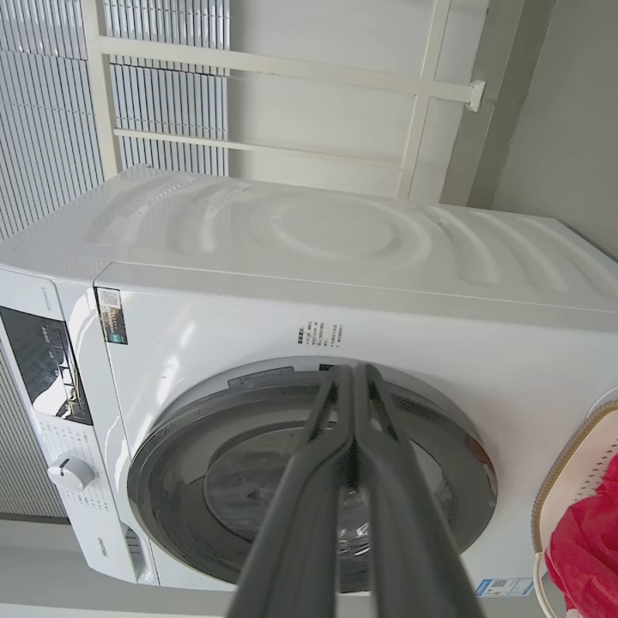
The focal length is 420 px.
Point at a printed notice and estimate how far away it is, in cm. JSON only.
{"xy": [319, 333], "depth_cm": 45.9}
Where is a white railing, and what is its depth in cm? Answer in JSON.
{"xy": [422, 84], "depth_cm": 110.6}
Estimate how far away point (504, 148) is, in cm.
111.4
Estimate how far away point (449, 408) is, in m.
0.513
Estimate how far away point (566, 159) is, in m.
0.858
